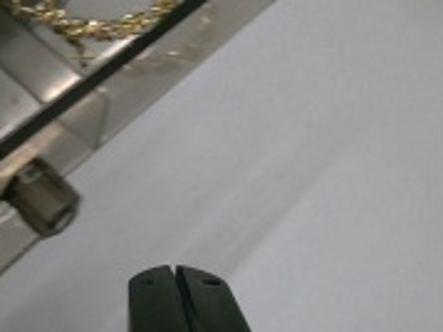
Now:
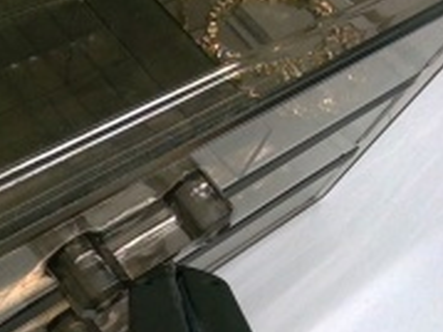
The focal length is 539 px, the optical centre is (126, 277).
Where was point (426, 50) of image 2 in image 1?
out of view
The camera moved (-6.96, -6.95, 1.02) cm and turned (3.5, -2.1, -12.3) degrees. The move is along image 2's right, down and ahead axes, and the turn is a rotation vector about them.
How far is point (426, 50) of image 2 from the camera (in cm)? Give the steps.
In image 1: out of view, so can't triangulate
Estimated depth ≈ 13.3 cm
